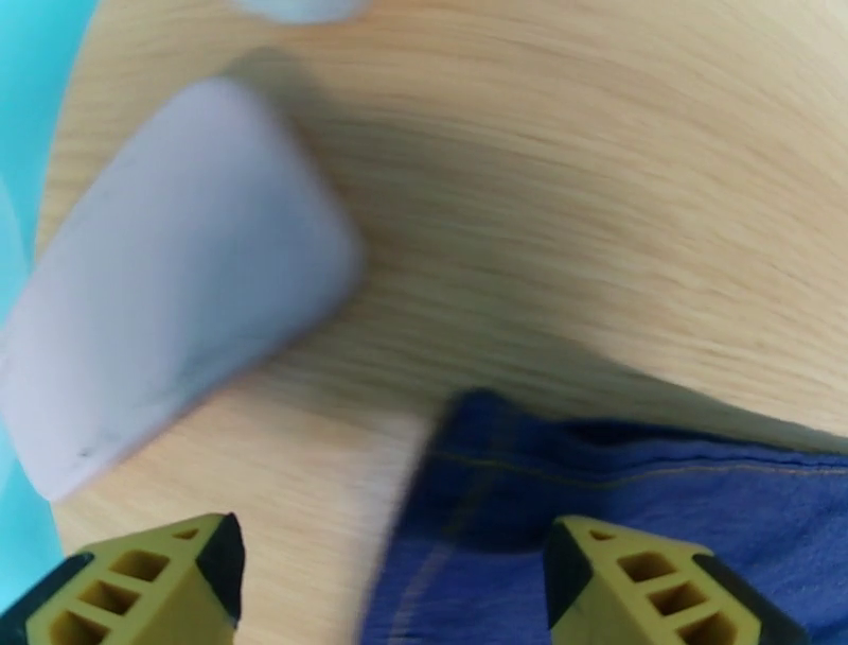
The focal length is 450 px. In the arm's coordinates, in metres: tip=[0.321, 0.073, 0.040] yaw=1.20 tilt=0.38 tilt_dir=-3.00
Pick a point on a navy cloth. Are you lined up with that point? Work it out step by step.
Navy cloth: at (460, 578)
Going straight down, the gripper lands at: (425, 487)
Gap right in the picture ≈ 0.012 m
Gap up in the picture ≈ -0.033 m
Picture right, in the arm's axes = (cos(yaw), sin(yaw)) = (cos(1.20), sin(1.20)) = (0.362, 0.932)
Picture up, in the arm's axes = (-sin(yaw), cos(yaw)) = (-0.932, 0.362)
Move = gap right × picture right + gap up × picture up = 0.012 × (0.362, 0.932) + (-0.033) × (-0.932, 0.362) = (0.035, -0.001) m
Target = tip + move = (0.321, 0.073) + (0.035, -0.001) = (0.356, 0.072) m
Length of the move = √(0.035² + (-0.001)²) = 0.035 m
Lined up (within 0.02 m)? 0.035 ≥ 0.02, so no
